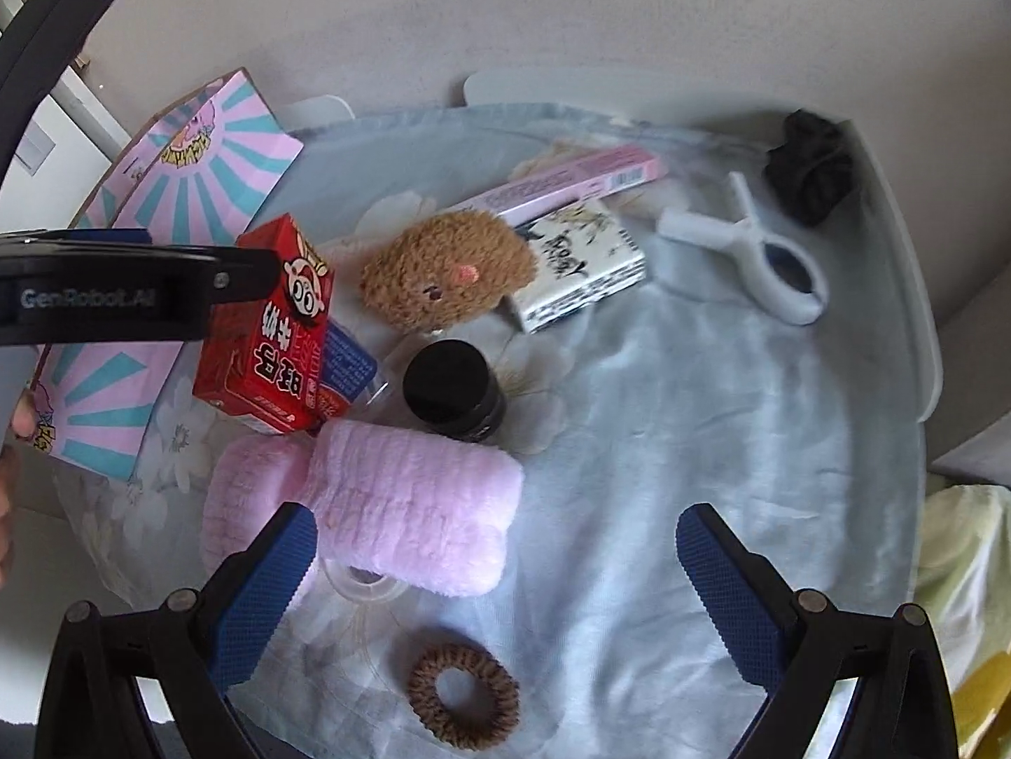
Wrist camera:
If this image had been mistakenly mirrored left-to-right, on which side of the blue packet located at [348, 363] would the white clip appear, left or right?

Left.

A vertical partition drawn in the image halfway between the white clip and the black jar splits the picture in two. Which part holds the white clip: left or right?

Right.

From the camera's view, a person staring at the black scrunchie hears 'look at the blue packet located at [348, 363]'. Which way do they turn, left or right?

Left.

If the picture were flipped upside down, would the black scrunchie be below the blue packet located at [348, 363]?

Yes.

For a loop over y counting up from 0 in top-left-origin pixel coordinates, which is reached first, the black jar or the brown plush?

The brown plush.

